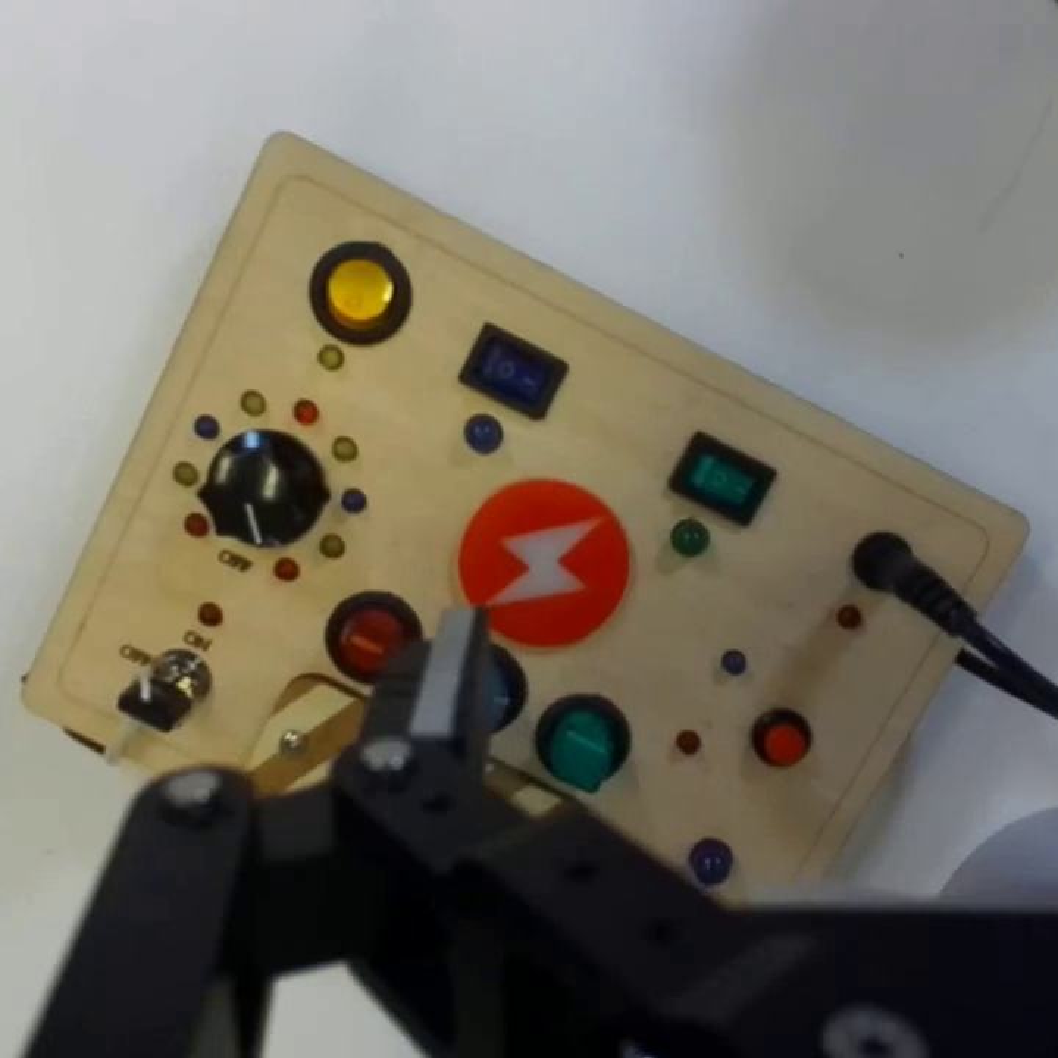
Input: Keeping the black dial at [265, 488] where it is, which way must the small orange button at [783, 741] be moved to reach it, right or left?
Output: Left
Input: Looking at this image, is the black dial at [265, 488] placed to the right or the left of the black plug at [885, 565]?
Output: Left
Input: Starting from the black plug at [885, 565], which way in the image do you go to reach the wooden board at [606, 397]: up or down?
Output: Up
Input: Which direction on screen, down or up, brings the yellow button at [362, 293] to the black plug at [885, 565]?
Output: Down
